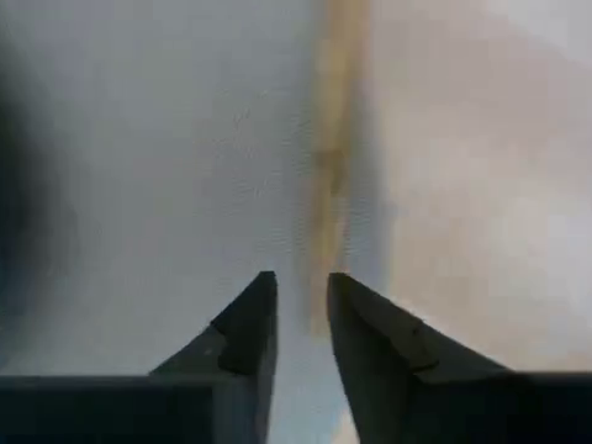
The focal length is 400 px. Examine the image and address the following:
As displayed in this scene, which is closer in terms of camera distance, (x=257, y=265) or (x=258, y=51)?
(x=258, y=51)

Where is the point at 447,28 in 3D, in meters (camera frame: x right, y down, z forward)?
(0.043, -0.056, 0.118)

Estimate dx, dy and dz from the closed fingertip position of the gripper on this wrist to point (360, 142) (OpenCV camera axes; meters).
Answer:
(0.017, -0.044, 0.019)

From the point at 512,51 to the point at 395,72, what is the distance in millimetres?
33

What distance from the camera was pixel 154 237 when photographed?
144 millimetres

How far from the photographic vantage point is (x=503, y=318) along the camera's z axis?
0.144 m

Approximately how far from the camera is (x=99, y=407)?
33 mm

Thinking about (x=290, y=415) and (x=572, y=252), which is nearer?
(x=572, y=252)

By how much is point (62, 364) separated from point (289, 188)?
0.126 meters

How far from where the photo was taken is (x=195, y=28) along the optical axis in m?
0.122

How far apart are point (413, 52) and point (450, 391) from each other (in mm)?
99

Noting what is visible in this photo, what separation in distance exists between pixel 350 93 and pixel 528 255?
8.0cm

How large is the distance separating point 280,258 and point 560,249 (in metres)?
0.092

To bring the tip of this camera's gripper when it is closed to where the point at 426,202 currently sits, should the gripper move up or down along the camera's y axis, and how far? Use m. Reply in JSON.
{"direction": "up", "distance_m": 0.025}

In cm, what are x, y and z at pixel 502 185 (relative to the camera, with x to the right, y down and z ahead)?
(6.5, -1.2, 13.0)

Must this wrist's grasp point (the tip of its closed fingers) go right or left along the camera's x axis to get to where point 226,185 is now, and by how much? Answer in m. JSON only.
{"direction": "left", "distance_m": 0.027}

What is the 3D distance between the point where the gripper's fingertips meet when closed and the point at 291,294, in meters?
0.039

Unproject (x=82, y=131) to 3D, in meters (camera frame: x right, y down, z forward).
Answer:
(-0.074, -0.032, 0.134)

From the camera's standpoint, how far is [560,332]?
0.145m

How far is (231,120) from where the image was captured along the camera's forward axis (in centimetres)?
12.9

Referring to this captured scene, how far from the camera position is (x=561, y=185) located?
12.9 centimetres

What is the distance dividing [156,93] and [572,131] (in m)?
0.129

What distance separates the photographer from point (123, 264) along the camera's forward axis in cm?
14.8

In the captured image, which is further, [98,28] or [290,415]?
[290,415]

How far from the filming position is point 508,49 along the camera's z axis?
0.118 m
